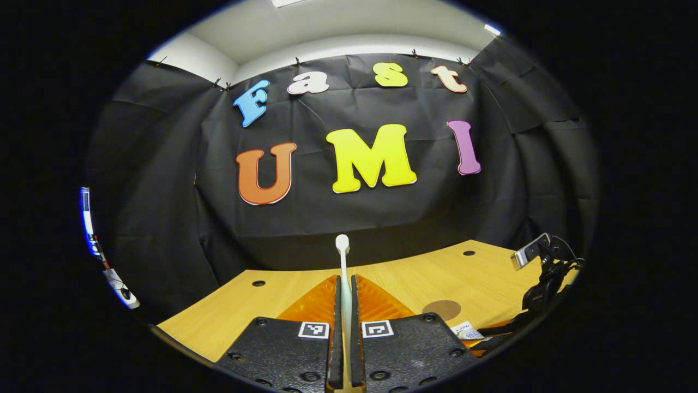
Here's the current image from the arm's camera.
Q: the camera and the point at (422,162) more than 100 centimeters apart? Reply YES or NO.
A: NO
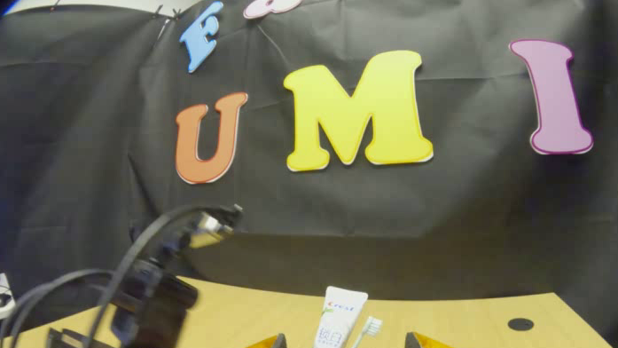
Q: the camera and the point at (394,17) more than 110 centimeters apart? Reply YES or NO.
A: NO
